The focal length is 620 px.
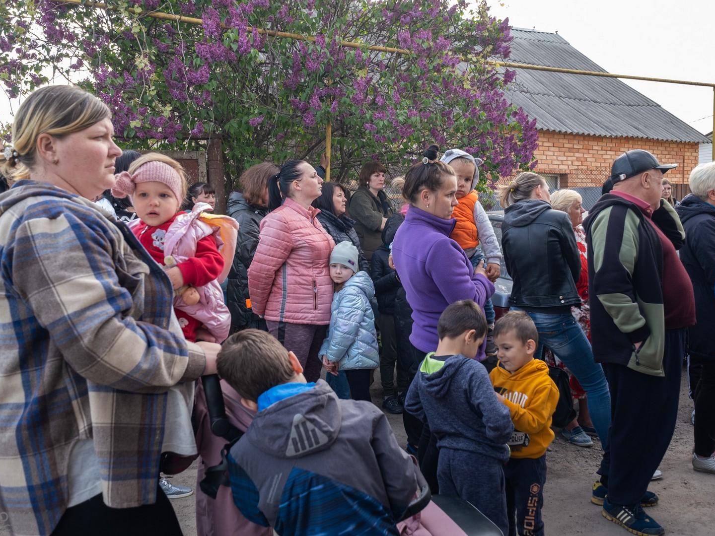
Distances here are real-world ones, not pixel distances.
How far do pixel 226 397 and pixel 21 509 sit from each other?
0.70m

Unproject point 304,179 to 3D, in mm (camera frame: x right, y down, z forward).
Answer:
(-361, -605, 4243)

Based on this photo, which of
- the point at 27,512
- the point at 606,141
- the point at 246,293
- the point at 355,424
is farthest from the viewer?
the point at 606,141

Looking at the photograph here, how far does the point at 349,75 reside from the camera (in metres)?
5.81

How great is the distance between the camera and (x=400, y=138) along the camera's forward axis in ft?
19.5

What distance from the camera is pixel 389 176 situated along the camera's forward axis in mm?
6871

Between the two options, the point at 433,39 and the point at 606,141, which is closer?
the point at 433,39

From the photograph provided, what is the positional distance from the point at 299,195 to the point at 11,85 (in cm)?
302

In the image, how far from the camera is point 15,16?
5329 mm

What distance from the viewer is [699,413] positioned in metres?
4.18

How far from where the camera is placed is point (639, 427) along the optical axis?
3312 mm

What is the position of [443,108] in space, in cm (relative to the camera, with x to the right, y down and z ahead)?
(86, -160, 624)

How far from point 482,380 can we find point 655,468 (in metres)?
1.37

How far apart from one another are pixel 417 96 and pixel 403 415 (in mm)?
3332

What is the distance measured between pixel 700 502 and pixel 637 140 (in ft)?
45.3

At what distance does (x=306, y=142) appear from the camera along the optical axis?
6.34 meters

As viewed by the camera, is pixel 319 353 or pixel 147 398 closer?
pixel 147 398

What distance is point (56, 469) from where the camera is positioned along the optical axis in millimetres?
1563

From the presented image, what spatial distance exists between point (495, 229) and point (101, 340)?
204 inches

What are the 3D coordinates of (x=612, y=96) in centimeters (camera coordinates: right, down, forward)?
(737, -496, 1796)

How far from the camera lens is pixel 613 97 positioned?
17.9 metres

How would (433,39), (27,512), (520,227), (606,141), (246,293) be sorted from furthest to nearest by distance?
(606,141), (433,39), (246,293), (520,227), (27,512)

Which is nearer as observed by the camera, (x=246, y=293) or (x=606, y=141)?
(x=246, y=293)
